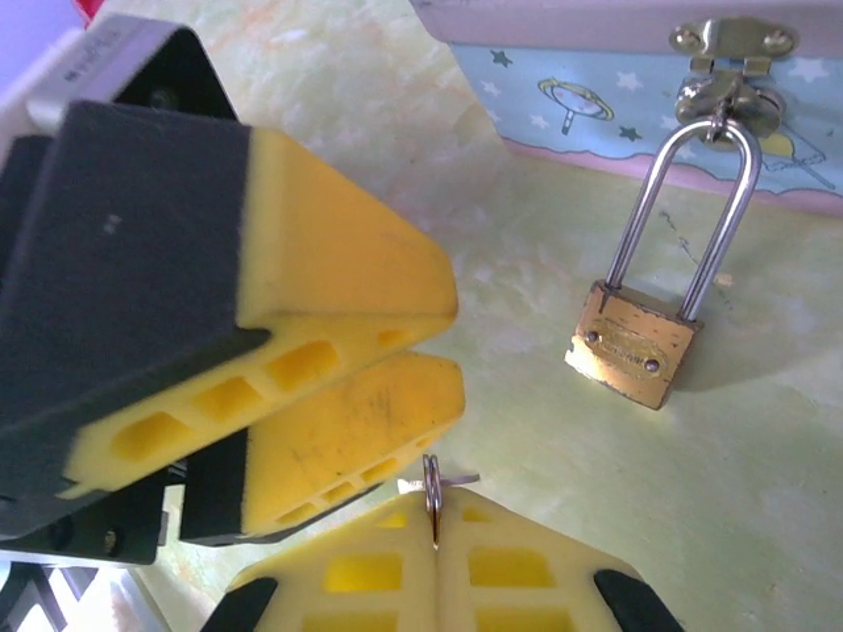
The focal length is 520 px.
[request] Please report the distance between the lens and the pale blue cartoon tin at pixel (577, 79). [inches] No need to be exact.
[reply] 5 inches.
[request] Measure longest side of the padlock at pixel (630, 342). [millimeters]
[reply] 72 millimeters.
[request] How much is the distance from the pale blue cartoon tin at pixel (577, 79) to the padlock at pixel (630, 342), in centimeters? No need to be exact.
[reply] 7 centimeters.
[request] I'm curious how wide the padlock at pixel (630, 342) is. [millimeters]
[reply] 25 millimeters.
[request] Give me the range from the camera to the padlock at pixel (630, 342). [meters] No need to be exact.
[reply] 0.14 meters.
